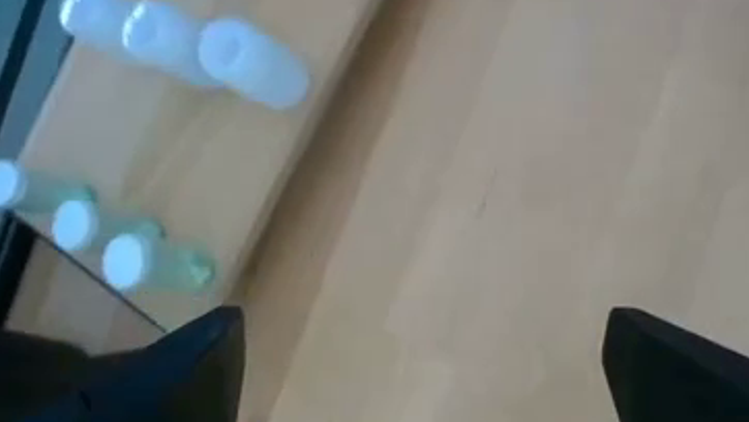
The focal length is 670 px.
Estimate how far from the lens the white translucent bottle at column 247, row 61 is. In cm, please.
Its depth is about 32.6 centimetres.

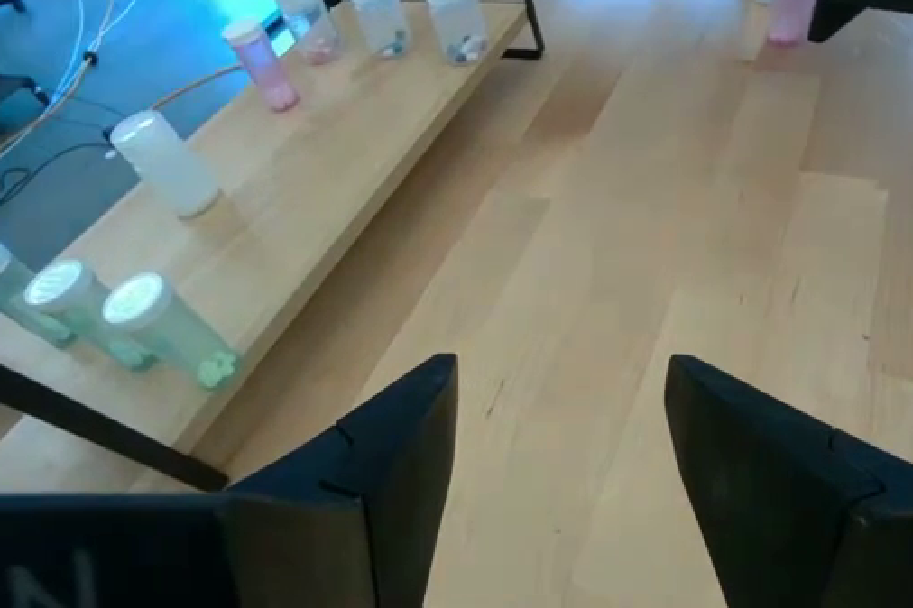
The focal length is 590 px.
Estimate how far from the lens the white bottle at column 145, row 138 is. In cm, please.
Its depth is about 34.5 centimetres.

